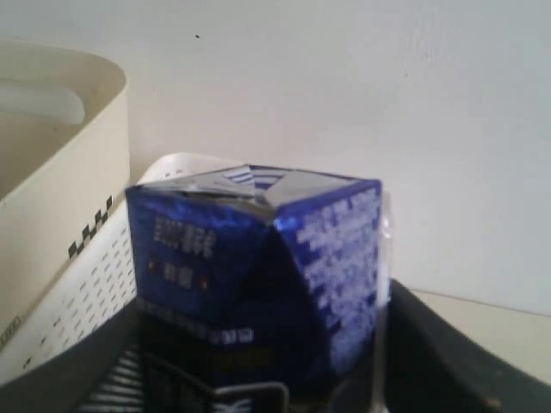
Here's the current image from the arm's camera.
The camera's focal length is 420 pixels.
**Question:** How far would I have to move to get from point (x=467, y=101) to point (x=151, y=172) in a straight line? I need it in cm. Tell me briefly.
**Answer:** 18.7 centimetres or so.

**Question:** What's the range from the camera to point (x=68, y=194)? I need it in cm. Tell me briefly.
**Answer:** It's 18.8 centimetres away.

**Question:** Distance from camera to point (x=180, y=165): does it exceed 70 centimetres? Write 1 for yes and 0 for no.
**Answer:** 0

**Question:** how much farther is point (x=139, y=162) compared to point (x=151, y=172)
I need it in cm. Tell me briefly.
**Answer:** By about 4.0 centimetres.

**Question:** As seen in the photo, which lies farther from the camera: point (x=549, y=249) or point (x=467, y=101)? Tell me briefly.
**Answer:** Farther: point (x=549, y=249)

